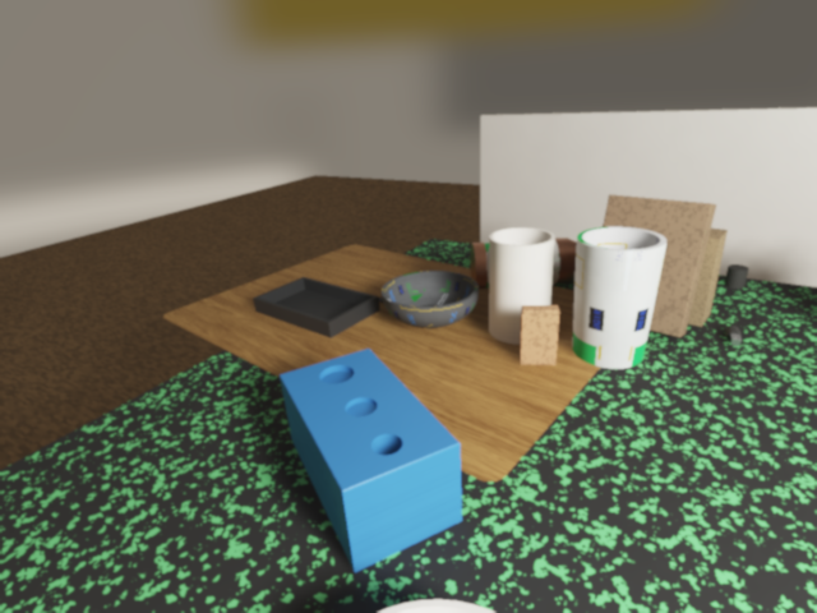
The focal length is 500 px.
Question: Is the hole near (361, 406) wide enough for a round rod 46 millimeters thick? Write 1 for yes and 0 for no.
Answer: 0

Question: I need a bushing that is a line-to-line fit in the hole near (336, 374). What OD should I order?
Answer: roughly 26 millimeters

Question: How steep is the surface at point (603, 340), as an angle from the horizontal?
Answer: roughly 88°

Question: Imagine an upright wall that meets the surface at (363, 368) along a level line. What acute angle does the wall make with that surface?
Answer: roughly 90°

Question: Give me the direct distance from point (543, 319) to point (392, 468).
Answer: roughly 243 millimeters

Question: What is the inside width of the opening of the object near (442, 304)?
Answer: roughly 106 millimeters

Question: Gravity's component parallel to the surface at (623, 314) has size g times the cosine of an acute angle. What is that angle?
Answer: roughly 2°

